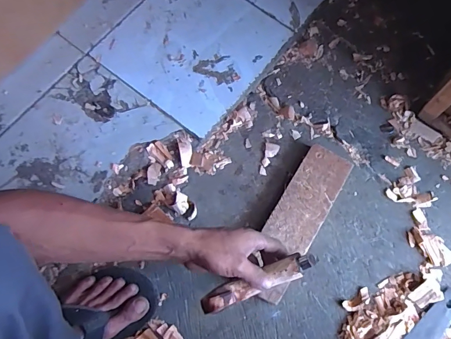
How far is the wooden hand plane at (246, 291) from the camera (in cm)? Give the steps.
Edges: (200, 305), (314, 258)
Physical span ≈ 16.2 cm
Span in the image = √((314 - 200)² + (305 - 258)²) = 123 px
Focal length ≈ 370 px
Distance from the camera = focal length · physical span / span in the image = 370 · 16.2 / 123 = 48.7 cm
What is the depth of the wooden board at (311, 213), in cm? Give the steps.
Edges: (337, 155), (258, 297)
Physical span ≈ 28.3 cm
Span in the image = √((337 - 258)² + (297 - 155)²) = 162 px
Distance from the camera = focal length · physical span / span in the image = 370 · 28.3 / 162 = 64.6 cm
